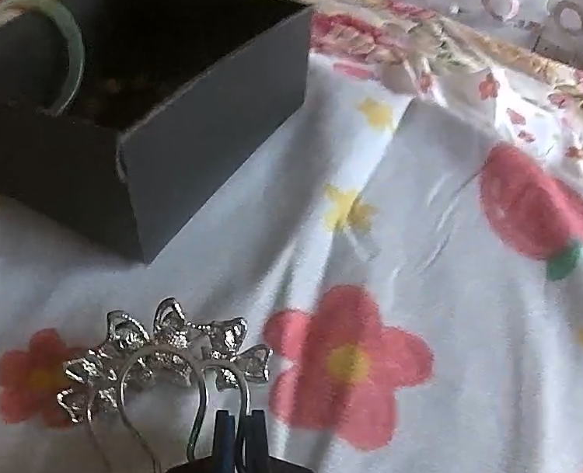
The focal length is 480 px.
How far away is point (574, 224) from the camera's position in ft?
0.676

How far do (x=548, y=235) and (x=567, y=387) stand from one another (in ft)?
0.247

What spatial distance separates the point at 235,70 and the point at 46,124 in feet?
0.214

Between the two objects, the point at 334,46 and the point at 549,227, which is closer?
the point at 549,227

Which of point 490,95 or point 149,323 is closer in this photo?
point 149,323

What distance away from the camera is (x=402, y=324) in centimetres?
15.8

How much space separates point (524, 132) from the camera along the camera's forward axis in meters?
0.788

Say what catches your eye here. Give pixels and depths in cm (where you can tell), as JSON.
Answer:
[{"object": "flowered bedsheet", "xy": [438, 252], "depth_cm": 18.3}, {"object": "silver hair comb", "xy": [166, 356], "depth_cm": 13.8}, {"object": "smooth jade bangle", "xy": [26, 46]}]

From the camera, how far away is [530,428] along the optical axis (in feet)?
0.448

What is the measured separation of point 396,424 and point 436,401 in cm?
1.6

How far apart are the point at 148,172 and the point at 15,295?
6.8cm

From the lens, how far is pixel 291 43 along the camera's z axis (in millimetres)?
190

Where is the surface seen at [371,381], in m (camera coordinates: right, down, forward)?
(0.026, 0.044, 0.143)

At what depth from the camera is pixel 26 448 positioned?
4.48 inches

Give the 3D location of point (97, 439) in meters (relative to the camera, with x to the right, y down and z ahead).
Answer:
(-0.055, 0.057, 0.119)

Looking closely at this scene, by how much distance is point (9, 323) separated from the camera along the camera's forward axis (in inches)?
5.54

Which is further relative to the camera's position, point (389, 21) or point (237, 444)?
point (389, 21)

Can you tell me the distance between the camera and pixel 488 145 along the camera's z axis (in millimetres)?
232
